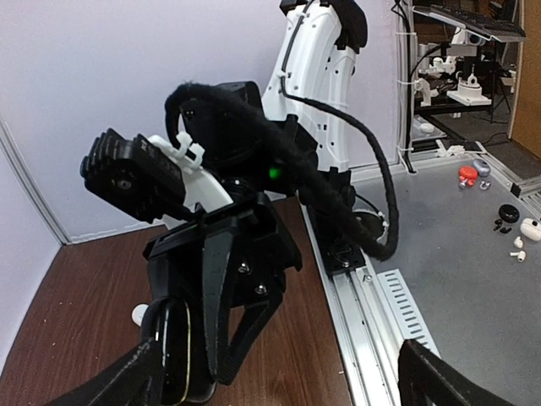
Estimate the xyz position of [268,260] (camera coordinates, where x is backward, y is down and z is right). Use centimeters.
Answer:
(-17.6, 3.1, -0.6)

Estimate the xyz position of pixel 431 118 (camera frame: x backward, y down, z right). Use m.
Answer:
(-0.904, -0.341, 0.562)

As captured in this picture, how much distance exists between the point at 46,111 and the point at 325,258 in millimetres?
724

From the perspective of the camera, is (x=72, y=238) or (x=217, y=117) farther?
(x=72, y=238)

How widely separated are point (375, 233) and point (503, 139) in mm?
2775

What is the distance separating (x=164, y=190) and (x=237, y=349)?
91 millimetres

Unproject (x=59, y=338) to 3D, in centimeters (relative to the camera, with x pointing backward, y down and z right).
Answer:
(-41.7, 25.4, -43.9)

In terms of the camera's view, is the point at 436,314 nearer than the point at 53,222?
Yes

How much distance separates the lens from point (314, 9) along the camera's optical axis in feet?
0.97

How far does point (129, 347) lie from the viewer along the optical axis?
15.73 inches

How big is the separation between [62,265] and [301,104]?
2.360ft

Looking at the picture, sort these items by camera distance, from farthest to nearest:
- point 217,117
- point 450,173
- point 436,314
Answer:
point 450,173, point 436,314, point 217,117

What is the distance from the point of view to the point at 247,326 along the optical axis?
0.507 ft

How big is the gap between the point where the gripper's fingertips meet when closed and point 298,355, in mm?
304

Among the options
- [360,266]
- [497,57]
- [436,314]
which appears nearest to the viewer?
[436,314]

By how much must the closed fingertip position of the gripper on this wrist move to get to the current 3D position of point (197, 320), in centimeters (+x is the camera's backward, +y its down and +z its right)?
(-4.1, 0.2, -4.2)

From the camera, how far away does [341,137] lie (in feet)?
1.35

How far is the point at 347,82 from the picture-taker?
381 mm

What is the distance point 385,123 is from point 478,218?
31.1 cm

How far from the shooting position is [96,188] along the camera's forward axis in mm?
122

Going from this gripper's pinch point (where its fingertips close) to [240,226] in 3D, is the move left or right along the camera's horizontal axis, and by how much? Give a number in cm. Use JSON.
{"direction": "left", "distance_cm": 2.3}

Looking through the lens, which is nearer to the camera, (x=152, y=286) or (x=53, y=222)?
(x=152, y=286)

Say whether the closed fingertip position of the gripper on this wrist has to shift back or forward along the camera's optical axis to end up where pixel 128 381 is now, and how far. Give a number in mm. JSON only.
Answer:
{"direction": "back", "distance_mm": 26}

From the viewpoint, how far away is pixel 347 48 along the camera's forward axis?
0.35 m

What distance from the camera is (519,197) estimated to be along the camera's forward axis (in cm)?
49.4

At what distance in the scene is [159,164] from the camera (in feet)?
0.42

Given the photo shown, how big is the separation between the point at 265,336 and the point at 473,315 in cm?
31.5
